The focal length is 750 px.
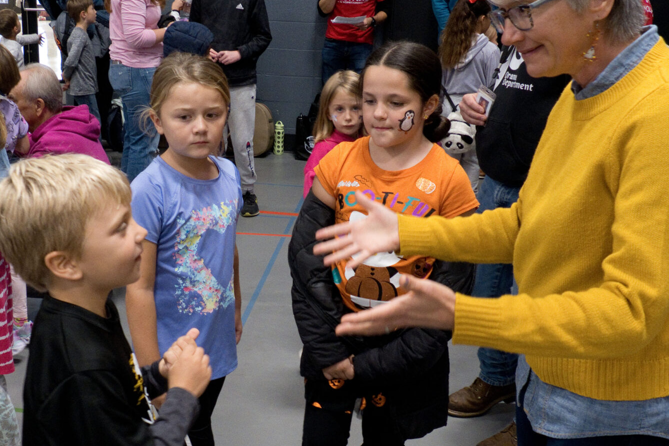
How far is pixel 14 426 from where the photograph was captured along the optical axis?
2.31m

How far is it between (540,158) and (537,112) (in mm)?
1005

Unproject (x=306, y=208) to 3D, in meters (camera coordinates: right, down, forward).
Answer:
(-0.08, -0.04, 2.12)

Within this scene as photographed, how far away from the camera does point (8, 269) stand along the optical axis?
2376 mm

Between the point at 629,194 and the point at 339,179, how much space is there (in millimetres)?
1017

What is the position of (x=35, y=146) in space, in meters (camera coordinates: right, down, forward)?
(-1.36, -0.35, 3.37)

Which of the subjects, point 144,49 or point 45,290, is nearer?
point 45,290

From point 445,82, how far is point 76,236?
3.26 metres

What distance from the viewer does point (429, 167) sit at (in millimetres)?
2013

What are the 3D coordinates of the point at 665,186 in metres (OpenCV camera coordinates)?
(0.48, -0.05, 1.11)

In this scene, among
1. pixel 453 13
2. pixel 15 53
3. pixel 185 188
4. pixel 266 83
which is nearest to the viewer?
pixel 185 188

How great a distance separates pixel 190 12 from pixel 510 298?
4.94 metres

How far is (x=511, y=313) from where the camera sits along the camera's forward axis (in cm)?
115

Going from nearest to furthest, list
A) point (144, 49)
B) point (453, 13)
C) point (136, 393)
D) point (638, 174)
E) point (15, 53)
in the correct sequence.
point (638, 174)
point (136, 393)
point (453, 13)
point (144, 49)
point (15, 53)

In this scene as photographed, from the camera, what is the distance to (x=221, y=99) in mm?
2059

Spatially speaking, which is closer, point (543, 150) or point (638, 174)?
point (638, 174)

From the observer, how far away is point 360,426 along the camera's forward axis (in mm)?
2910

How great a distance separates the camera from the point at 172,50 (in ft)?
14.9

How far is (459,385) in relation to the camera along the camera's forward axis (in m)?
3.31

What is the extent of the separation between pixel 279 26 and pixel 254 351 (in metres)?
4.65

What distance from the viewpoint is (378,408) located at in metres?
2.06

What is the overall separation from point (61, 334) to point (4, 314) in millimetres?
1247

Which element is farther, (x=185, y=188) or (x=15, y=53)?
(x=15, y=53)
